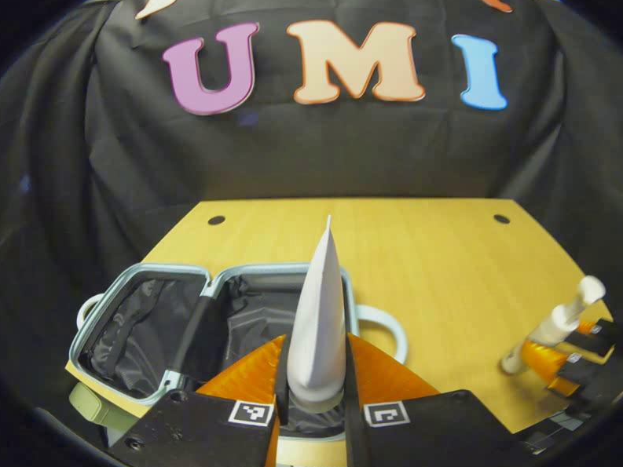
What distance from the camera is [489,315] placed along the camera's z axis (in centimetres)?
33.6

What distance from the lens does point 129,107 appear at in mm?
552

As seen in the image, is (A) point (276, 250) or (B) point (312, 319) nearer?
(B) point (312, 319)

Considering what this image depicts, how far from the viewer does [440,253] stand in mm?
500

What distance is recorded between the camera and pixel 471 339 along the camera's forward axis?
30.7cm

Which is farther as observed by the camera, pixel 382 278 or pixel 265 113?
pixel 265 113

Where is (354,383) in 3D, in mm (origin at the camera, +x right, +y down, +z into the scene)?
(17, 70, 86)

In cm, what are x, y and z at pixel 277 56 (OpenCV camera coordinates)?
(-8.9, -50.1, 47.7)

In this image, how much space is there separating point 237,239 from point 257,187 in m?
0.232

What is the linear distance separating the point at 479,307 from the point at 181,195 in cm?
92.4

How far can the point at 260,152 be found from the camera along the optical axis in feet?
2.211

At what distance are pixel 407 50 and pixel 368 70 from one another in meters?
0.134

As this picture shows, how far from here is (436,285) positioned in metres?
0.423

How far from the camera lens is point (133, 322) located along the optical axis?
1.099 feet

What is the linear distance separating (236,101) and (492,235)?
0.778 m

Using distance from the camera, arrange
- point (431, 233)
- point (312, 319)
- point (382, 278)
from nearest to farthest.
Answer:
point (312, 319) → point (382, 278) → point (431, 233)

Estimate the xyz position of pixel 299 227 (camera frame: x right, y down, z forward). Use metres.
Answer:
(-0.030, -0.018, 0.636)

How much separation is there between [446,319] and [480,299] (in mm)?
92

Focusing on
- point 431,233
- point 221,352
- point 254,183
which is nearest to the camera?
point 221,352

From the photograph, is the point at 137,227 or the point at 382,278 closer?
the point at 382,278

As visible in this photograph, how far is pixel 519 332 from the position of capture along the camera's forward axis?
0.288 meters

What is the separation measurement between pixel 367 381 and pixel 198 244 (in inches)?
24.04

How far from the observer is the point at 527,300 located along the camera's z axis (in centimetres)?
33.8
